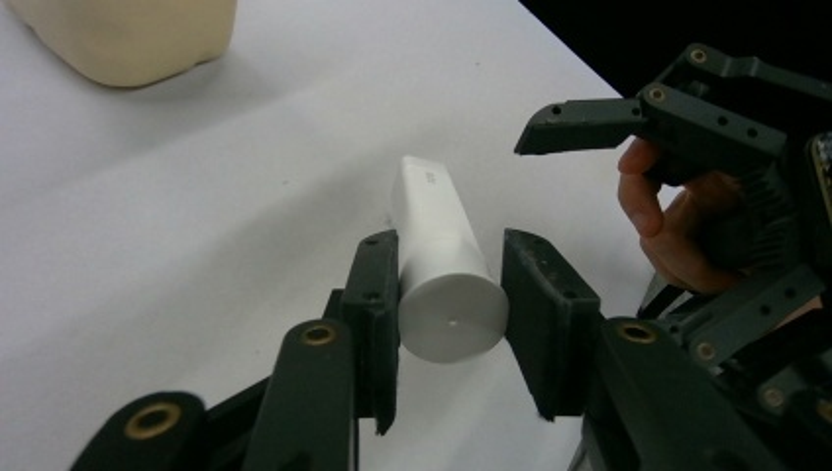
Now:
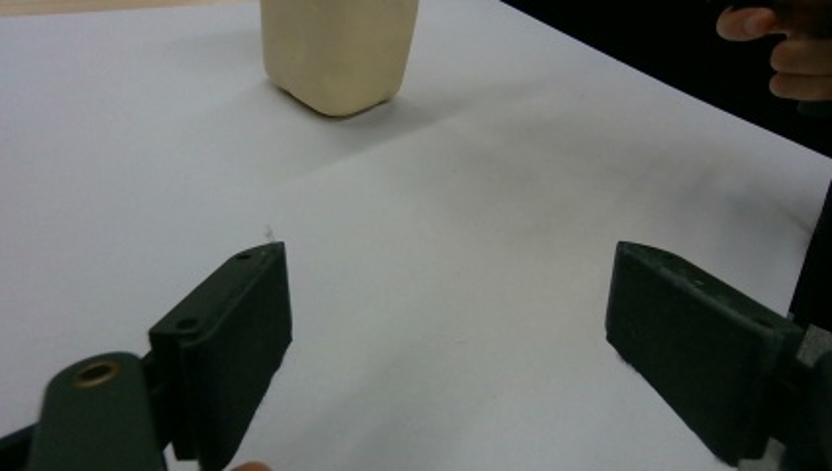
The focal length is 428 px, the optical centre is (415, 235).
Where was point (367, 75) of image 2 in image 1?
[162, 37]
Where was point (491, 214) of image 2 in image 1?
[320, 252]
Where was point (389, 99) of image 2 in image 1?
[215, 56]
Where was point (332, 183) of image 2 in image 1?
[94, 206]
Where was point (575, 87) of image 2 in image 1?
[474, 50]
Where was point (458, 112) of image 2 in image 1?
[313, 83]
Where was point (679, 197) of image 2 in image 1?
[549, 216]
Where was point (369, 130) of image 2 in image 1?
[175, 110]
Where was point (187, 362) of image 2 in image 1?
on the gripper
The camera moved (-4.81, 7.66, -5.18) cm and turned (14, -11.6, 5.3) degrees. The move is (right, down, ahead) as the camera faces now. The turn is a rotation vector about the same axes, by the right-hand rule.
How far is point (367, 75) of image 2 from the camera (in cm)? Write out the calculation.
In image 1: (162, 37)
Lens distortion: small
Corrected for the turn = (162, 37) rotated by (-14, 11.6, -5.3) degrees = (270, 181)
Shift in y = 181 − 75 = 106 px
Pixels from centre = 181 − 235 = -54 px
Depth = (focal length × move down − pixels from centre × move ahead) ÷ shift = (428 × 7.66 − (-54) × (-5.18)) ÷ 106 = (3278.48 − 279.72) ÷ 106 = 2998.76 ÷ 106 = 28.3 cm
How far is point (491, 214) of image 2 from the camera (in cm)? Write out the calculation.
In image 1: (320, 252)
Lens distortion: small
Corrected for the turn = (320, 252) rotated by (-14, 11.6, -5.3) degrees = (413, 363)
Shift in y = 363 − 214 = 149 px
Pixels from centre = 363 − 235 = 128 px
Depth = (focal length × move down − pixels from centre × move ahead) ÷ shift = (428 × 7.66 − 128 × (-5.18)) ÷ 149 = (3278.48 − (-663.04)) ÷ 149 = 3941.52 ÷ 149 = 26.5 cm
